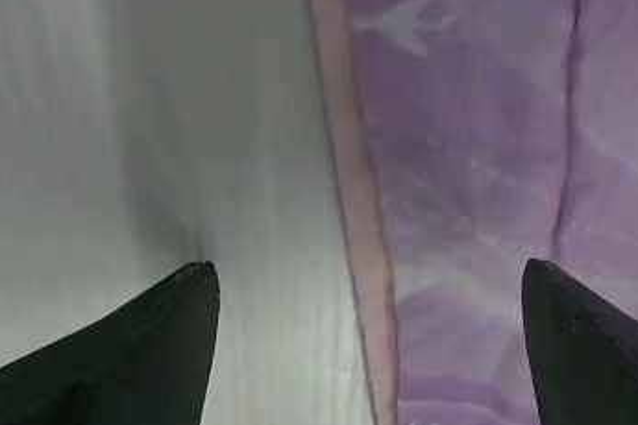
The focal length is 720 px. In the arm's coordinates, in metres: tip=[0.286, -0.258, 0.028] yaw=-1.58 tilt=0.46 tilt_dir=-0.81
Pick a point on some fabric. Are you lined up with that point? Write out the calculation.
Fabric: at (631, 48)
Spot straight below the gripper: (350, 250)
Error right in the picture ≈ 0.062 m
Error up in the picture ≈ 0.039 m
Picture right, in the arm's axes = (cos(yaw), sin(yaw)) = (cos(-1.58), sin(-1.58)) = (-0.009, -1.000)
Picture up, in the arm's axes = (-sin(yaw), cos(yaw)) = (1.000, -0.009)
Move = error right * picture right + error up * picture up = 0.062 * (-0.009, -1.000) + 0.039 * (1.000, -0.009) = (0.038, -0.062) m
Goal = tip + move = (0.286, -0.258) + (0.038, -0.062) = (0.324, -0.320) m
Distance to move = sqrt(0.038^2 + (-0.062)^2) = 0.073 m
Lined up (within 0.02 m)? 0.073 >= 0.02, so no
